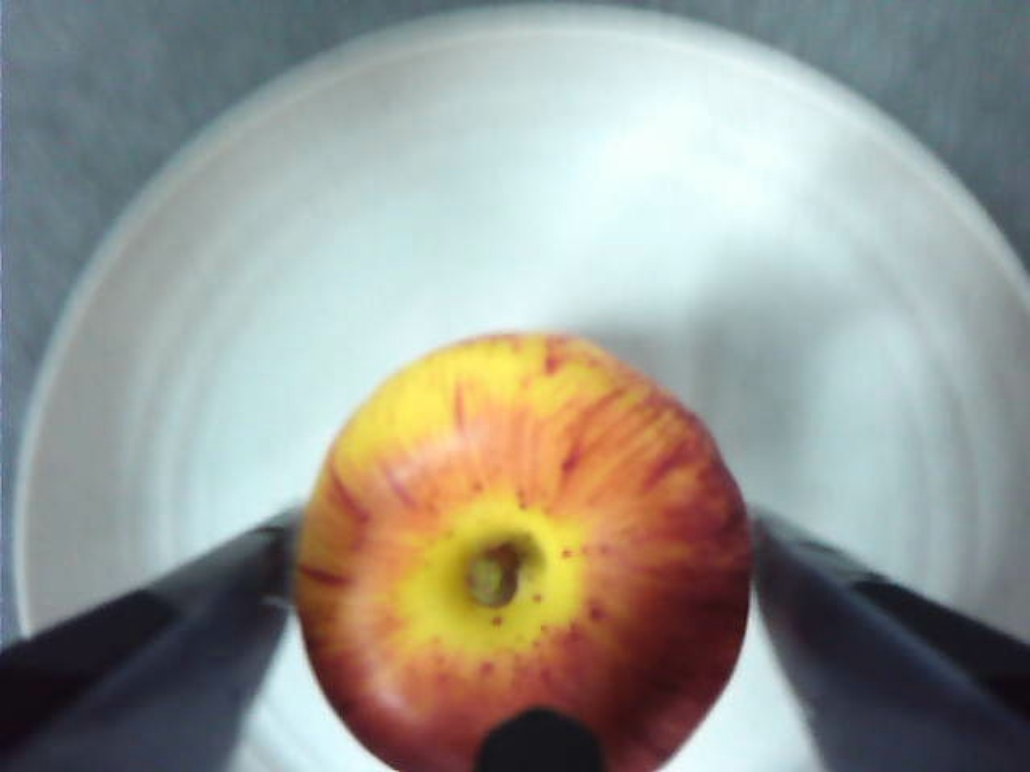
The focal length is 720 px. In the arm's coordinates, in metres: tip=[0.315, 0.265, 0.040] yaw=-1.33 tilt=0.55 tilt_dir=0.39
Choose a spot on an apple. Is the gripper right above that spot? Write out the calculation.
Apple: at (523, 636)
Spot straight below the gripper: (527, 523)
Error right in the picture ≈ 0.003 m
Error up in the picture ≈ -0.014 m
Picture right, in the arm's axes = (cos(yaw), sin(yaw)) = (cos(-1.33), sin(-1.33)) = (0.238, -0.971)
Picture up, in the arm's axes = (-sin(yaw), cos(yaw)) = (0.971, 0.238)
Move = error right · picture right + error up · picture up = 0.003 · (0.238, -0.971) + (-0.014) · (0.971, 0.238) = (-0.013, -0.006) m
Goal = tip + move = (0.315, 0.265) + (-0.013, -0.006) = (0.302, 0.259) m
Distance to move = √((-0.013)² + (-0.006)²) = 0.014 m
Lined up (within 0.02 m)? 0.014 < 0.02, so yes
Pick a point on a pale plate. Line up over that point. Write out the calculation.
Pale plate: at (805, 290)
Spot straight below the gripper: (527, 523)
Error right in the picture ≈ 0.059 m
Error up in the picture ≈ 0.051 m
Picture right, in the arm's axes = (cos(yaw), sin(yaw)) = (cos(-1.33), sin(-1.33)) = (0.238, -0.971)
Picture up, in the arm's axes = (-sin(yaw), cos(yaw)) = (0.971, 0.238)
Move = error right · picture right + error up · picture up = 0.059 · (0.238, -0.971) + 0.051 · (0.971, 0.238) = (0.064, -0.045) m
Goal = tip + move = (0.315, 0.265) + (0.064, -0.045) = (0.379, 0.220) m
Distance to move = √(0.064² + (-0.045)²) = 0.078 m
Lined up before moving (within 0.02 m)? 0.078 ≥ 0.02, so no
